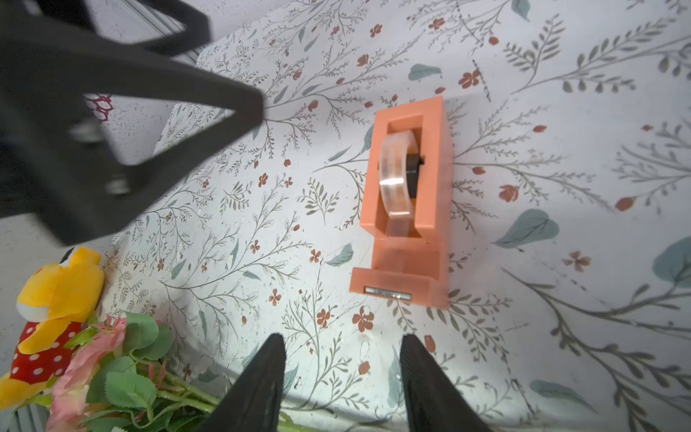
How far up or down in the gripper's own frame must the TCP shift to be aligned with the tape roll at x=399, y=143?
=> up by 6.1 cm
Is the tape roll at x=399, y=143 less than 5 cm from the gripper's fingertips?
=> no
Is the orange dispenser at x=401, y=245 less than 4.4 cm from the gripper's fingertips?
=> no
